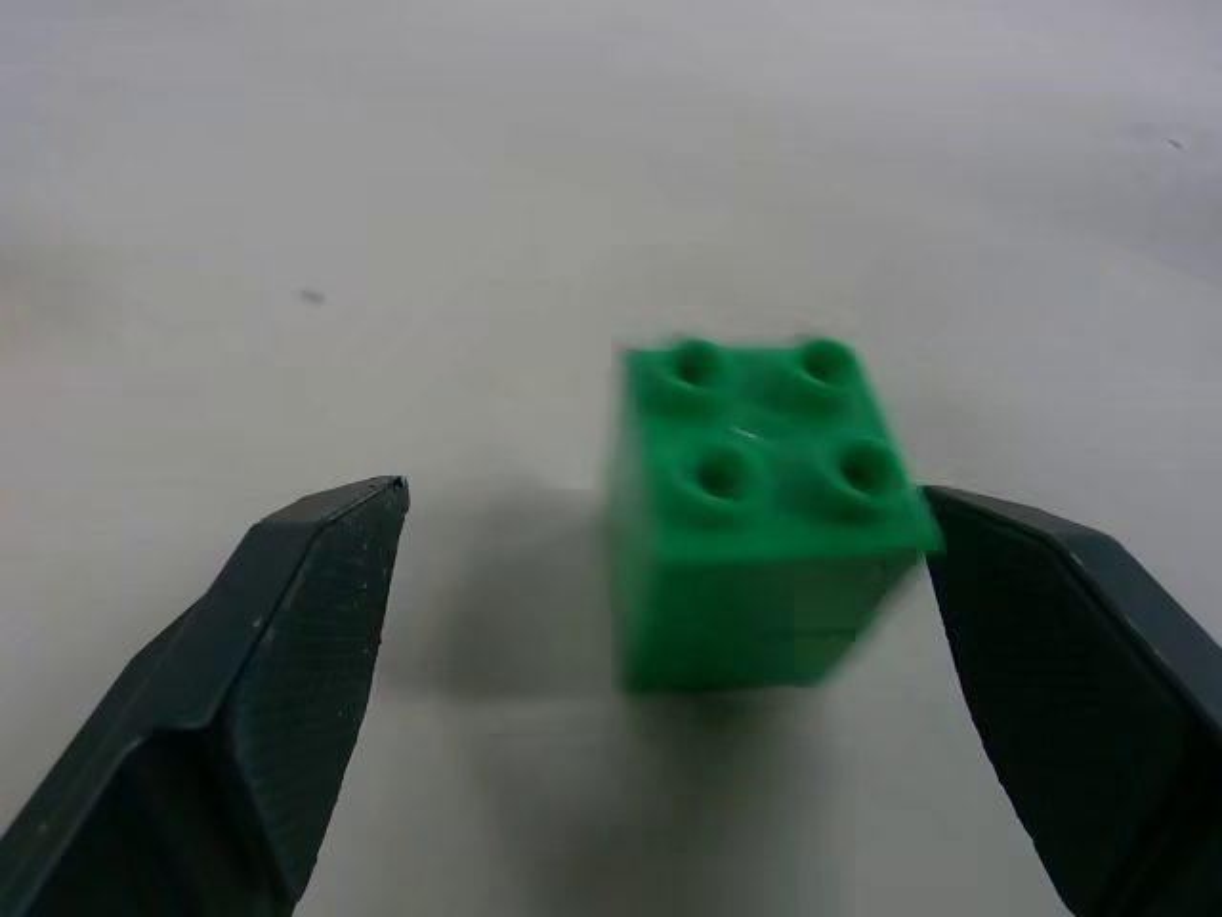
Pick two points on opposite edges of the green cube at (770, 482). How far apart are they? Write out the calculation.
Real size ≈ 4.6 cm
Endpoints: (763, 351), (783, 682)
Size in the image = √((783 - 763)² + (682 - 351)²) = 332 px
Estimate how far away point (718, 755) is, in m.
0.101
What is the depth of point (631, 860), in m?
0.092
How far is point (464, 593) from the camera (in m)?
0.113
